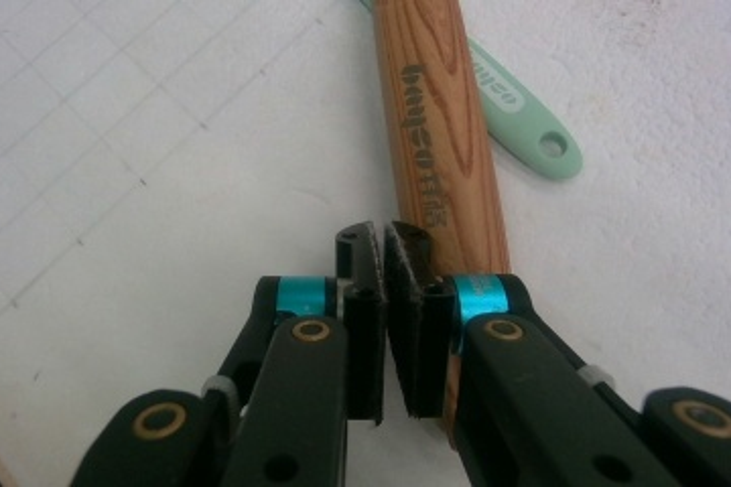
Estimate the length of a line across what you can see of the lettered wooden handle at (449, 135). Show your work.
Actual size ≈ 2.3 cm
Opposite edges: (390, 145), (487, 129)
Size in pixels = √((487 - 390)² + (145 - 129)²) = 98 px
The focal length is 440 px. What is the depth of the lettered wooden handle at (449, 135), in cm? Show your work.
Distance = focal length · actual size / size in pixels = 440 · 2.3 / 98 = 10.3 cm
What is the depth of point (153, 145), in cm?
12.9
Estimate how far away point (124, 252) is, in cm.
12.1
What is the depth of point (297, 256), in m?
0.117
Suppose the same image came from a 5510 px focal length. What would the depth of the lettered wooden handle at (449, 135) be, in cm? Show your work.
Distance = focal length · actual size / size in pixels = 5510 · 2.3 / 98 = 129.3 cm
